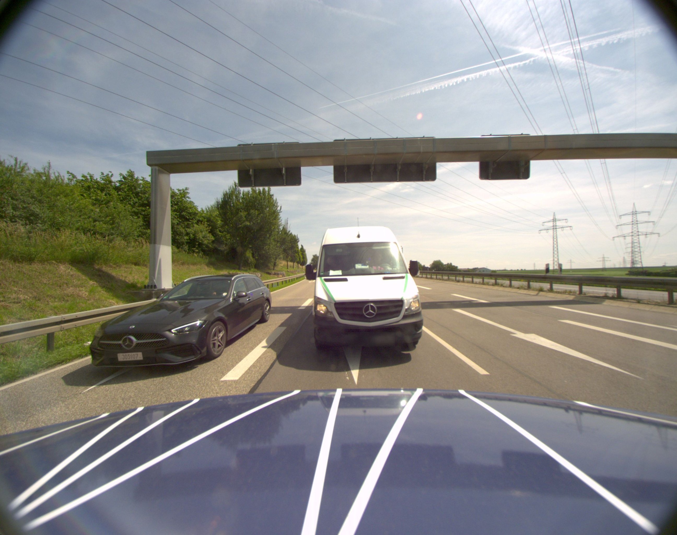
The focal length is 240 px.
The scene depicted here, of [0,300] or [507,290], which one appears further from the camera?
[507,290]

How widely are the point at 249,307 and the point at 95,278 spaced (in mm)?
8077

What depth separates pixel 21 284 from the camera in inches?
274

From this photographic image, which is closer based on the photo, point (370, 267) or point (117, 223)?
point (370, 267)

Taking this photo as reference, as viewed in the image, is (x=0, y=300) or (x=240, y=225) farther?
(x=240, y=225)

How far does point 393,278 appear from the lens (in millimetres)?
4827

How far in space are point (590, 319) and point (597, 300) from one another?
365cm

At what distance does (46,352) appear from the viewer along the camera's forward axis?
4831 millimetres

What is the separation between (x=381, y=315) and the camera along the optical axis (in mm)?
3706

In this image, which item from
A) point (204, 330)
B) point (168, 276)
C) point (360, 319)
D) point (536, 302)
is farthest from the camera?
point (168, 276)

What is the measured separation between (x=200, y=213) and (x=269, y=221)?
561cm

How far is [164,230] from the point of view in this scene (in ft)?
34.0

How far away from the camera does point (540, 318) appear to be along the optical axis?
702 cm

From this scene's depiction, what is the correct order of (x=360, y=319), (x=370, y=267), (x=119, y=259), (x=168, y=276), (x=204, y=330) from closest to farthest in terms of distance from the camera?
(x=360, y=319), (x=204, y=330), (x=370, y=267), (x=168, y=276), (x=119, y=259)

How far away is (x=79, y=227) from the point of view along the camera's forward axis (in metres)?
10.3

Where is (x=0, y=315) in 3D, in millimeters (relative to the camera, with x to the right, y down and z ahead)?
(-8188, 1106, 5736)

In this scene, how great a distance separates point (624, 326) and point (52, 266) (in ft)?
55.8

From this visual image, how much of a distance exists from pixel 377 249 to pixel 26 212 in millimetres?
13276

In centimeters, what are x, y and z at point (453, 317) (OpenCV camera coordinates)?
(359, 148, 751)

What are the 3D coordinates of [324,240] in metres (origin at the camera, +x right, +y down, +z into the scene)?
(-0.35, -0.70, 5.56)

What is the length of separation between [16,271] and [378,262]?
36.1ft

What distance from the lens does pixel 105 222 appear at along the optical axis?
463 inches

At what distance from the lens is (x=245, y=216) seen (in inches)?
836
